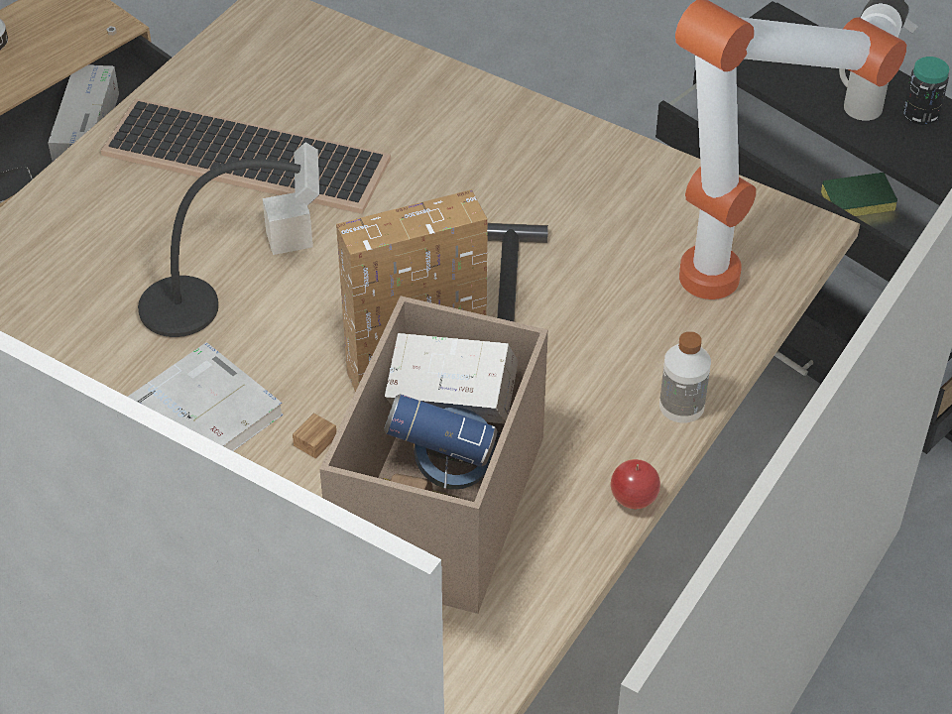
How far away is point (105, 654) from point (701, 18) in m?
1.092

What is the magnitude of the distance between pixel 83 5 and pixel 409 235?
1442 millimetres

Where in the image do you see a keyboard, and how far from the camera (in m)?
(236, 140), 2.956 m

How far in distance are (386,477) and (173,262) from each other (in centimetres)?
44.3

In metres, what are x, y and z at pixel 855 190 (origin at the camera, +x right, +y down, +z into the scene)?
(0.647, -0.283, 3.218)

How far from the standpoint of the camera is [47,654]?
2484 mm

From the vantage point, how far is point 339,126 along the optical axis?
3.004 metres

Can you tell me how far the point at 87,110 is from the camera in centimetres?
341.3

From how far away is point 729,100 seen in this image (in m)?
2.457

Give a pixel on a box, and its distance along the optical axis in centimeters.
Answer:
(287, 223), 277.3 centimeters

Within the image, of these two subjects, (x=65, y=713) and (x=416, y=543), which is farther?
(x=65, y=713)

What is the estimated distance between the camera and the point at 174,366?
263.1 centimetres

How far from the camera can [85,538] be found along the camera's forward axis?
7.118ft

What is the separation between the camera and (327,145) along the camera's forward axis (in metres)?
2.949

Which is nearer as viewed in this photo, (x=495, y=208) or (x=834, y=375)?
(x=834, y=375)

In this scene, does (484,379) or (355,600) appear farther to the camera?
(484,379)

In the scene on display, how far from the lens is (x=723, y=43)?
7.682 ft

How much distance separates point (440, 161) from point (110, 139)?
20.47 inches

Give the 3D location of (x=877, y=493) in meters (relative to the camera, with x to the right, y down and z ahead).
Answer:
(0.613, 0.208, 2.885)
